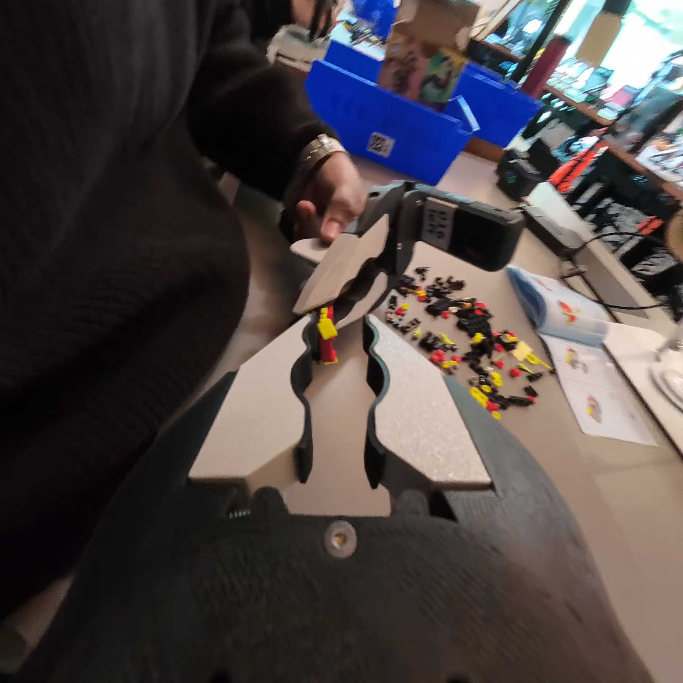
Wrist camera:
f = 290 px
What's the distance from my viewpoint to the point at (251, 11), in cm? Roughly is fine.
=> 69 cm
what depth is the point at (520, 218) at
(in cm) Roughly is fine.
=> 21 cm
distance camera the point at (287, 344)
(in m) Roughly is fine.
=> 0.11 m
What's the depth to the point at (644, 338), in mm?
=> 440 mm
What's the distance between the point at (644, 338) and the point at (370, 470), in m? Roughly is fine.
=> 0.58 m
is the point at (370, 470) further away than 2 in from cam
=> yes
